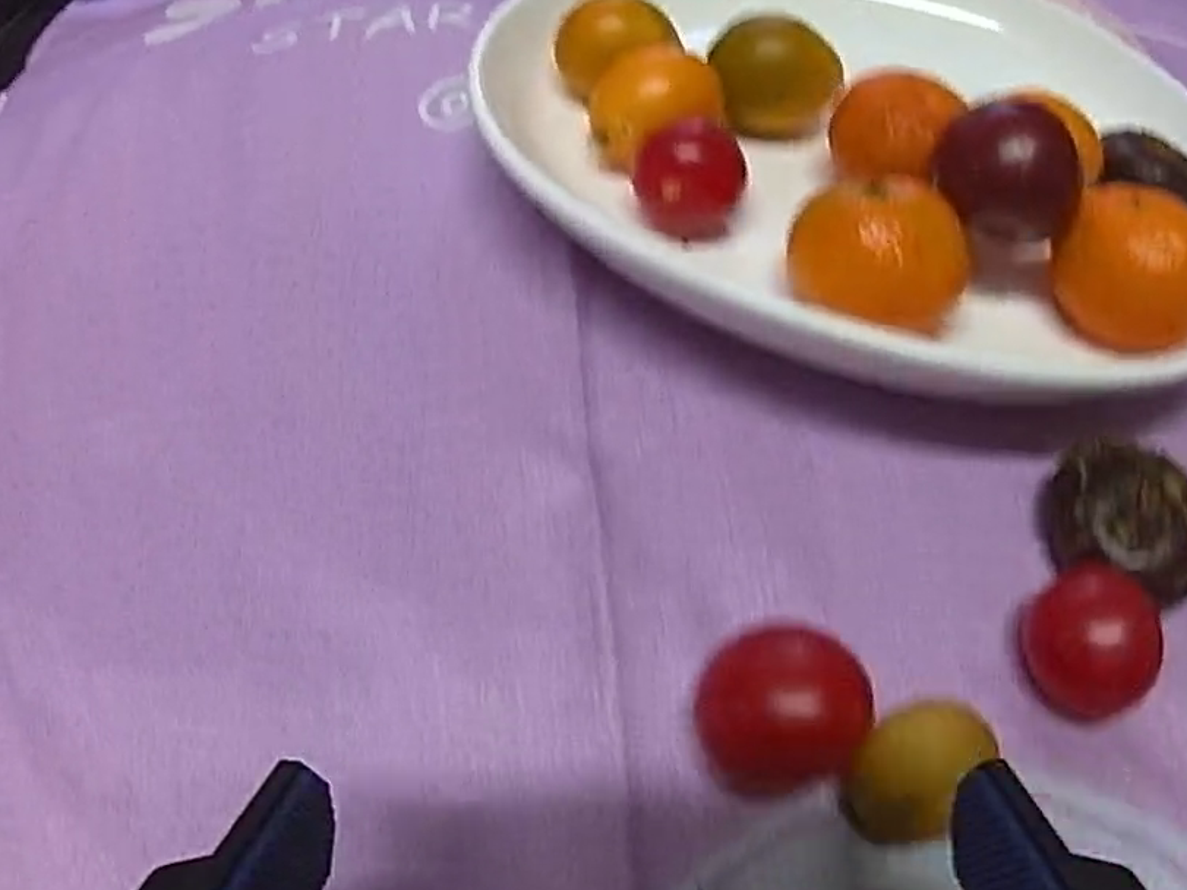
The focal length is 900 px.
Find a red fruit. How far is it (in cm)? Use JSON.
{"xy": [786, 696], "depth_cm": 14.1}
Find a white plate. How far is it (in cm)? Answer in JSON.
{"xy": [965, 28], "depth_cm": 29.9}
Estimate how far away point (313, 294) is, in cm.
21.8
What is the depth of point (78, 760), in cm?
15.1
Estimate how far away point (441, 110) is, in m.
0.265
